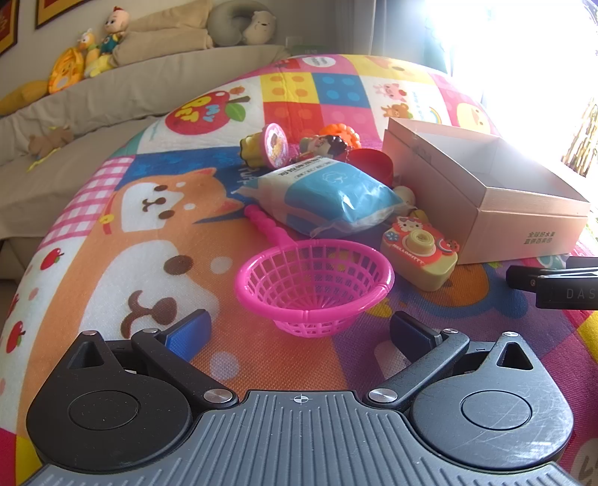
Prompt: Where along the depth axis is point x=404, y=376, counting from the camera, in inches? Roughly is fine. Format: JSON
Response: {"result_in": 3}

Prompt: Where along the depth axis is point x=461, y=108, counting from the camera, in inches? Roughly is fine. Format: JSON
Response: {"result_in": 20}

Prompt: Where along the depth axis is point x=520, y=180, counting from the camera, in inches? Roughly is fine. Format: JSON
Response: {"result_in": 12}

